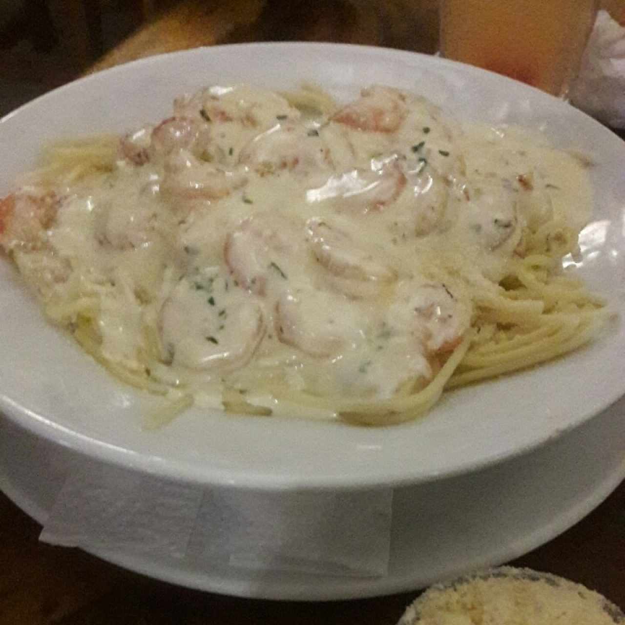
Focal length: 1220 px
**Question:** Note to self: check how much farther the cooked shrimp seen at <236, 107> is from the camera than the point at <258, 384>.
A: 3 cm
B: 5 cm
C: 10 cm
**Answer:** C

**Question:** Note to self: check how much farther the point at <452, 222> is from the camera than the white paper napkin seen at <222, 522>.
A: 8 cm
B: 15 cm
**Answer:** A

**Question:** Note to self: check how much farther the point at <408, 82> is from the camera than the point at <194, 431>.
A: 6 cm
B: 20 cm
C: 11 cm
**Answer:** B

